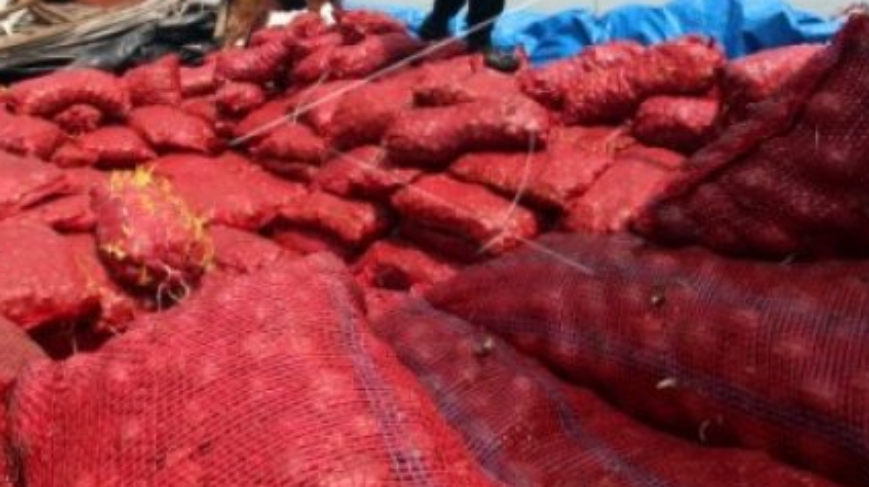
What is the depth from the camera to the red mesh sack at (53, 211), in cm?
316.4
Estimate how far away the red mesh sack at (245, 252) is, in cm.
322.9
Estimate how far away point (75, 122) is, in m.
4.422
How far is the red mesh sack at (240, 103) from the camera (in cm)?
458.2
